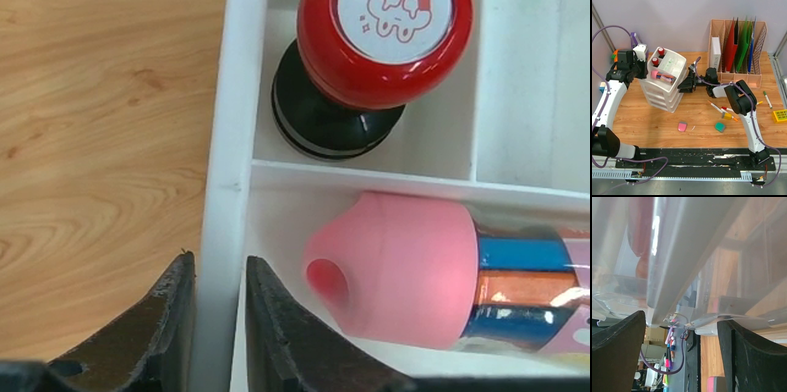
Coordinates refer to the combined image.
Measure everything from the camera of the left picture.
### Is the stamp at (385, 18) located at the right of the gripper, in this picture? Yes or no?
yes

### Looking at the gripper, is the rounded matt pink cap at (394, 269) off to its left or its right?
right

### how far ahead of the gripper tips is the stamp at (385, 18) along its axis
1.3 cm

